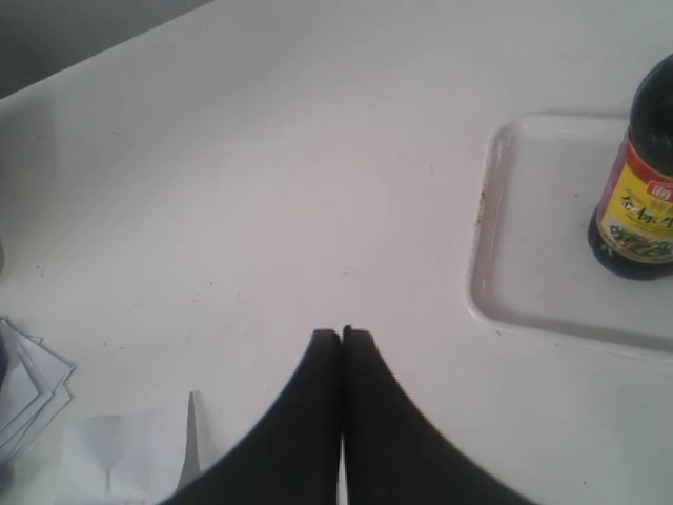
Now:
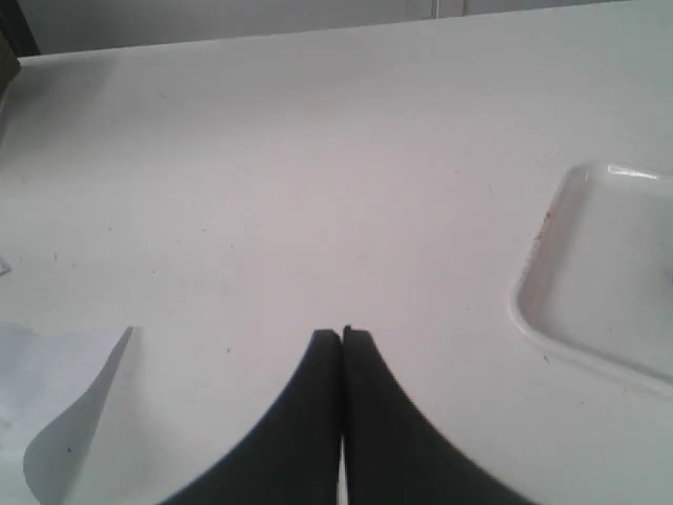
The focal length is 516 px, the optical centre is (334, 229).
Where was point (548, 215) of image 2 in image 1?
[482, 195]
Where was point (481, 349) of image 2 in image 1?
[450, 340]
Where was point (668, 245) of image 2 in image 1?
[582, 196]
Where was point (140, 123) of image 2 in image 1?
[109, 177]
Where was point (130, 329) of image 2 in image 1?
[192, 394]
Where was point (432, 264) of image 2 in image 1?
[400, 268]
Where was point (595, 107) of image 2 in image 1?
[511, 39]
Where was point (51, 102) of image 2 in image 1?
[17, 173]
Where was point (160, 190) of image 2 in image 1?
[158, 251]
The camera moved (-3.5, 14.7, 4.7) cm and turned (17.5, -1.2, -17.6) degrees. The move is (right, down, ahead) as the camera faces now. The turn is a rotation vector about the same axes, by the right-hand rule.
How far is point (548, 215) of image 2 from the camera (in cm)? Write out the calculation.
Same point in image 1: (482, 195)
Lens distortion: small
Corrected for the turn = (482, 195) rotated by (-17.5, 1.2, 17.6) degrees = (479, 404)
Disparity in y = 404 - 215 = 189 px
Pixels from centre = 404 - 229 = 175 px
Depth = (focal length * move down - pixels from centre * move ahead) / disparity = (516 * 14.7 - 175 * 4.7) / 189 = (7585.2 - 822.5) / 189 = 6762.7 / 189 = 35.8 cm
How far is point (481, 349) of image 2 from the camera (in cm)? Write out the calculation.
Same point in image 1: (450, 340)
Lens distortion: small
Corrected for the turn = (450, 340) rotated by (-17.5, 1.2, 17.6) degrees = (407, 559)
Disparity in y = 559 - 349 = 210 px
Pixels from centre = 559 - 229 = 330 px
Depth = (focal length * move down - pixels from centre * move ahead) / disparity = (516 * 14.7 - 330 * 4.7) / 210 = (7585.2 - 1551) / 210 = 6034.2 / 210 = 28.7 cm
